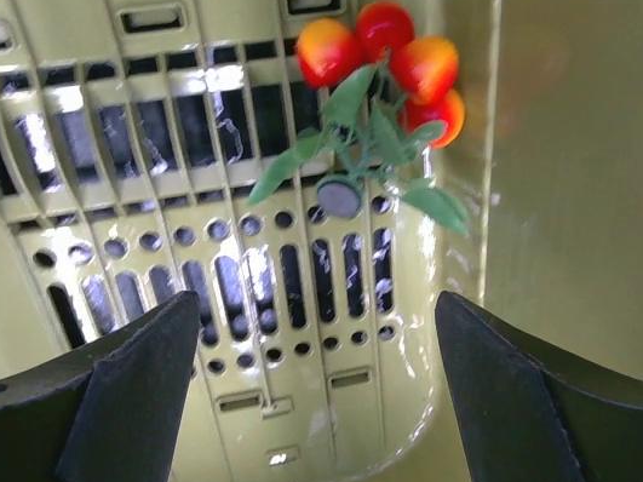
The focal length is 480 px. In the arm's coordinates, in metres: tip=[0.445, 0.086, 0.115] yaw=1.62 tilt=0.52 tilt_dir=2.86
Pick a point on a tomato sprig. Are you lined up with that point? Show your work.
Tomato sprig: pixel (385, 30)
Spot straight below the gripper: (285, 217)
Gap right in the image ≈ 0.039 m
Gap up in the image ≈ 0.080 m
Image right, in the arm's axes = (cos(yaw), sin(yaw)) = (cos(1.62), sin(1.62)) = (-0.049, 0.999)
Image up, in the arm's axes = (-sin(yaw), cos(yaw)) = (-0.999, -0.049)
Move = gap right × image right + gap up × image up = 0.039 × (-0.049, 0.999) + 0.080 × (-0.999, -0.049) = (-0.082, 0.035) m
New position = tip + move = (0.445, 0.086) + (-0.082, 0.035) = (0.363, 0.121) m
Length of the move = √((-0.082)² + 0.035²) = 0.089 m
Lined up (within 0.02 m)? 0.089 ≥ 0.02, so no
